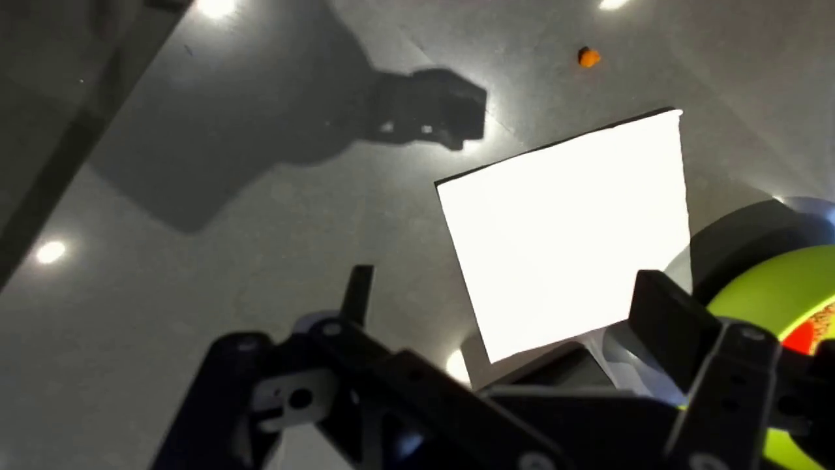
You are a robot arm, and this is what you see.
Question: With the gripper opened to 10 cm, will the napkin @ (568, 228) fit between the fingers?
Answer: no

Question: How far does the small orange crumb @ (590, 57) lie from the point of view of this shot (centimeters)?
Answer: 28.3 cm or so.

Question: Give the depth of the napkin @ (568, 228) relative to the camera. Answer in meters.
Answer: Around 0.329 m.

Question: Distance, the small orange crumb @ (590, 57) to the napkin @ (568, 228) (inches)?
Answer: ~4.4 in

